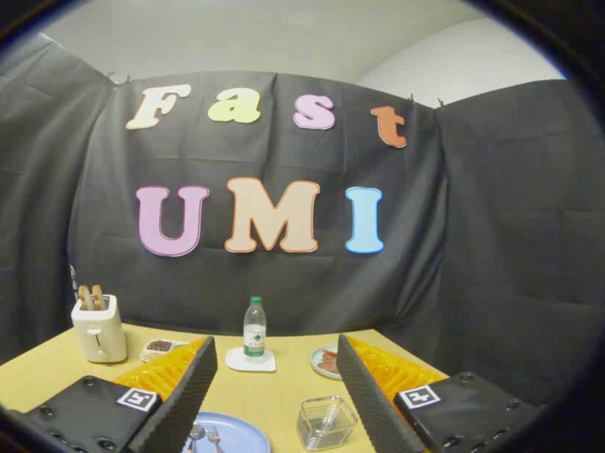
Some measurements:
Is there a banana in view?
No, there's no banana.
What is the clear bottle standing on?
The bottle is standing on a small white mat or board.
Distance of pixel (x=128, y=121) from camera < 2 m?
yes
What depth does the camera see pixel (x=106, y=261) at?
roughly 0.72 m
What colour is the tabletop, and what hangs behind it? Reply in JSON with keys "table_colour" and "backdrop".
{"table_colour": "yellow", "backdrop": "black cloth with colourful letters"}
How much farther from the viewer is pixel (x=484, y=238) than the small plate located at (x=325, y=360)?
roughly 0.19 m
